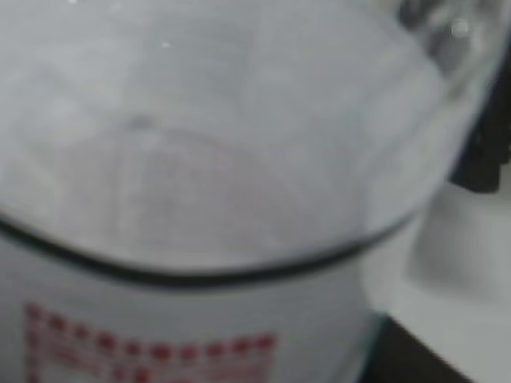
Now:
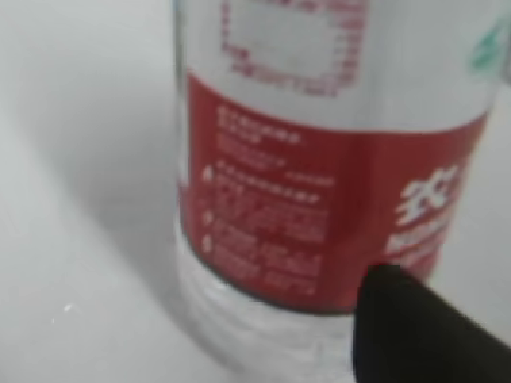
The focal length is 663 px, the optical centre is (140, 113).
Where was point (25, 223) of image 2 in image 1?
out of view
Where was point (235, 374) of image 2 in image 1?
out of view
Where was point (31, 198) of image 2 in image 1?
out of view
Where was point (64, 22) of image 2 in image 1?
out of view
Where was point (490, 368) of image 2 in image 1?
on the gripper
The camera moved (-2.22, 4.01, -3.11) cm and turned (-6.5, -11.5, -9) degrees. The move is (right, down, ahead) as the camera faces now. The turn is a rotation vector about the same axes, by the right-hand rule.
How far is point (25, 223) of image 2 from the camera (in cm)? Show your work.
In image 1: out of view, so can't triangulate
Estimated depth ≈ 19.8 cm
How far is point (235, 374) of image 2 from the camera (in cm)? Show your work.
In image 1: out of view, so can't triangulate
Estimated depth ≈ 16.4 cm
